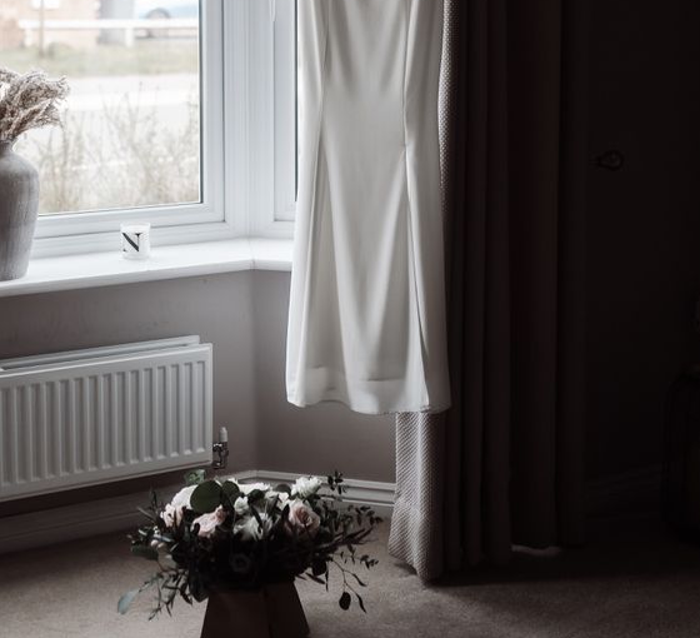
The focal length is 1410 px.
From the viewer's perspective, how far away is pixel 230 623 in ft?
9.55

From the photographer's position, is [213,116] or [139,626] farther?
[213,116]

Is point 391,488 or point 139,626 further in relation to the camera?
point 391,488

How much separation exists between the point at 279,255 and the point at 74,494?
0.81m

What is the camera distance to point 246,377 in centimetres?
380

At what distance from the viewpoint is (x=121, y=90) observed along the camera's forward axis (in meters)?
3.70

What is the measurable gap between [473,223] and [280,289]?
684 millimetres

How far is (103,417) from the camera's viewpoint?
3.49 meters

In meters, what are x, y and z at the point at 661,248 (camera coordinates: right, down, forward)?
(0.85, -0.19, 3.81)

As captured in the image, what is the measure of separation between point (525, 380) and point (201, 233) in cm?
100

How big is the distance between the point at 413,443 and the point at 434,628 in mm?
463

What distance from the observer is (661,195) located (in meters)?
3.78

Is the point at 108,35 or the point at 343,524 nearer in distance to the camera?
the point at 343,524

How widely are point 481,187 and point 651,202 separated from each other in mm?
725

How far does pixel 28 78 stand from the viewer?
3.35 meters

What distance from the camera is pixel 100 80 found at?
145 inches

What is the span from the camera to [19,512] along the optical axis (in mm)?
3548

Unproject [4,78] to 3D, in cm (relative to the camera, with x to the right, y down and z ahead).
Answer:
(-82, -57, 340)

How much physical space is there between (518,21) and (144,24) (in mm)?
1001

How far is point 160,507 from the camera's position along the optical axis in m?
3.59

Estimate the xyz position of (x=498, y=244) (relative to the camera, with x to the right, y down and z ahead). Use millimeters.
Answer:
(349, -175, 3314)
